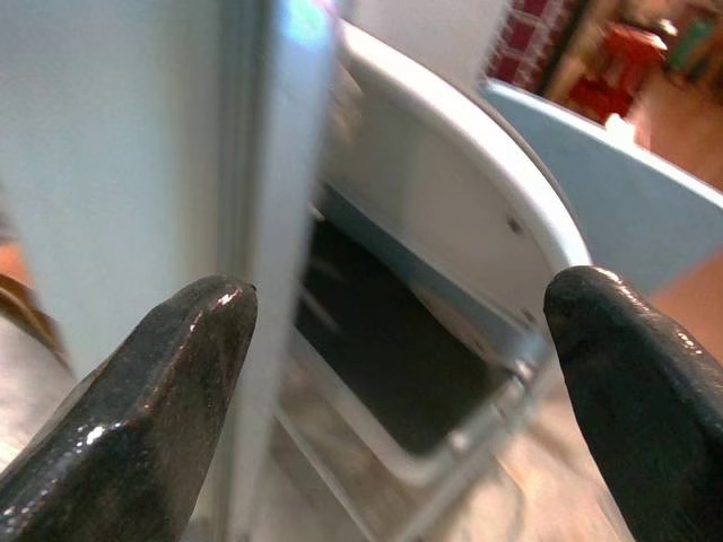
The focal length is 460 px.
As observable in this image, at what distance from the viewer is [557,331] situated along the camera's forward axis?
9.6 cm

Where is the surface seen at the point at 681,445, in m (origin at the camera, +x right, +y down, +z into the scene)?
(0.044, 0.024, 0.061)

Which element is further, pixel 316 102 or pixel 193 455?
pixel 316 102

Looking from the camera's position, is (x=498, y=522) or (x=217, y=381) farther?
(x=498, y=522)

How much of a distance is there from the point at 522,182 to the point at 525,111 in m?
0.429

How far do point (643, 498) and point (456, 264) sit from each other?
10.84 inches

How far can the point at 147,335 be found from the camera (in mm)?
69

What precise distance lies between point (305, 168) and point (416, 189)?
15.9 cm

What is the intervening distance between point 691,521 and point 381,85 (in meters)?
0.224

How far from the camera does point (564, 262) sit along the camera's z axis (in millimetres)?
228

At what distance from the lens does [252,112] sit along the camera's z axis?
0.457ft

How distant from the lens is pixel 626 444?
0.073m

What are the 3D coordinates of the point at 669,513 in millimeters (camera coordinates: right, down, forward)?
(44, 35, 64)

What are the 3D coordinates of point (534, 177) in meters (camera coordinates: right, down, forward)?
(0.084, -0.042, 0.218)

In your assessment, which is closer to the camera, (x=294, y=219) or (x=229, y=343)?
(x=229, y=343)

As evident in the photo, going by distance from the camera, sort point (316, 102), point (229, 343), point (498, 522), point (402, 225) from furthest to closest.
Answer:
point (498, 522) > point (402, 225) > point (316, 102) > point (229, 343)

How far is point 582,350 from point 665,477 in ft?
0.085

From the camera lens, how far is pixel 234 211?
0.553 ft

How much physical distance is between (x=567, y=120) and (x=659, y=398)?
58.6cm

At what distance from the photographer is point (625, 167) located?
0.546 metres

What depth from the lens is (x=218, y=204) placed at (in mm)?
171

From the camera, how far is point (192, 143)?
15.8 cm

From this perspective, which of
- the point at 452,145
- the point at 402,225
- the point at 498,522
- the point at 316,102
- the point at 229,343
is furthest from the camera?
the point at 498,522
